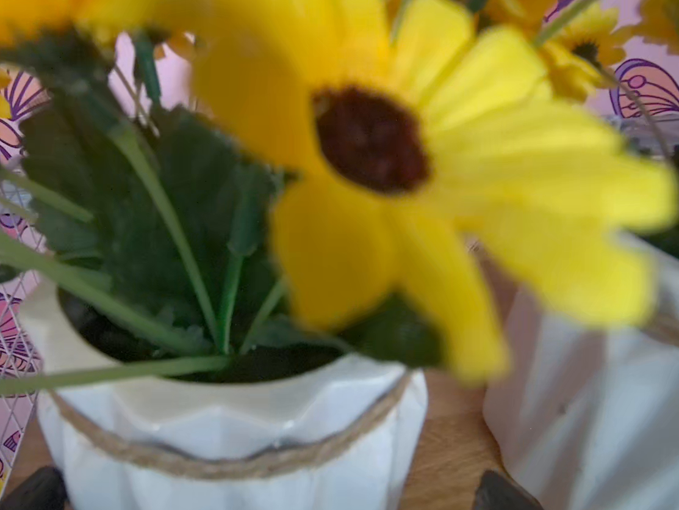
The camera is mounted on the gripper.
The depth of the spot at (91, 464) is 6 cm.
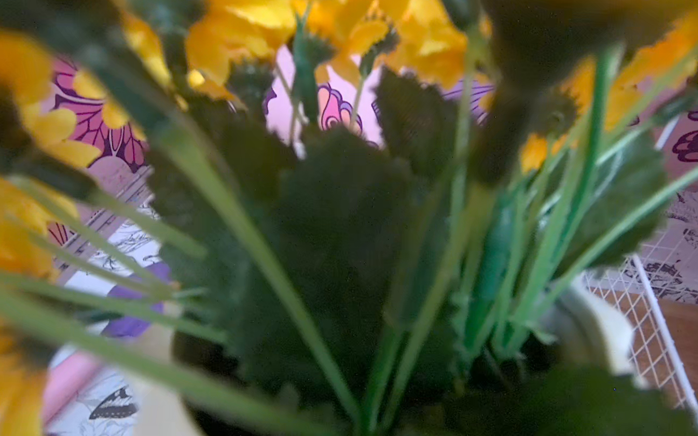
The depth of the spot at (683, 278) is 31 cm.
